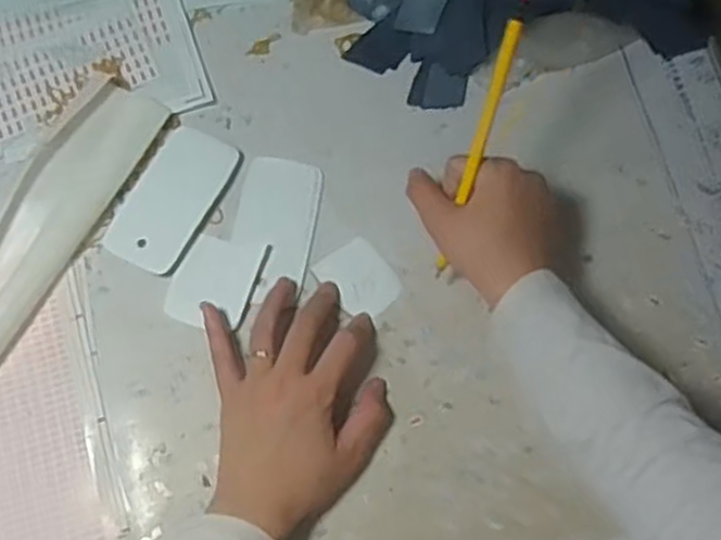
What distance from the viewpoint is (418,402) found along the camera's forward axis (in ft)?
1.681

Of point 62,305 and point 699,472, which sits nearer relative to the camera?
point 699,472

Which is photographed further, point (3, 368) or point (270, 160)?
point (270, 160)

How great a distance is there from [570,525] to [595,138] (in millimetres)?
263

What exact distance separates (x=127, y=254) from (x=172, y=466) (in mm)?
139

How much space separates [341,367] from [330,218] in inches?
4.52

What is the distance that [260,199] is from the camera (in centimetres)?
54.9

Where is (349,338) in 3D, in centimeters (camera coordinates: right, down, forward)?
(-0.7, 4.1, 49.0)

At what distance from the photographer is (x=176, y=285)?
1.724ft

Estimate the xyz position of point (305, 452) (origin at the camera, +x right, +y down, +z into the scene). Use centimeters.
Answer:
(-3.1, 10.4, 46.1)

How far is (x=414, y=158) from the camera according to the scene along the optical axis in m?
0.571

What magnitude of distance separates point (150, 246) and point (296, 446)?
16.9 centimetres

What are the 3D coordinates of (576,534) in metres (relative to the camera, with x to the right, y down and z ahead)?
(0.130, 0.159, 0.489)

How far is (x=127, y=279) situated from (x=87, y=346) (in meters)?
0.049

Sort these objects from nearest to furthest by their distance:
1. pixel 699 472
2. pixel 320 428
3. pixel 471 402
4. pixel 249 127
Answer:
1. pixel 699 472
2. pixel 320 428
3. pixel 471 402
4. pixel 249 127

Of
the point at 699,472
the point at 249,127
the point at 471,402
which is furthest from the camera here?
the point at 249,127

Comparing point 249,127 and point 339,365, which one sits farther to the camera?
point 249,127

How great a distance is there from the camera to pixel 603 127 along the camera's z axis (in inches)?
22.70

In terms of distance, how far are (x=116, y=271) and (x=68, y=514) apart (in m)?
0.152

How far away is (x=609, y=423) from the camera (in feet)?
1.399

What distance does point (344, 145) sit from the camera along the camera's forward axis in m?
0.569

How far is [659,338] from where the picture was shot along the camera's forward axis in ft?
1.756

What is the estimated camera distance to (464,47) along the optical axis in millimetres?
584
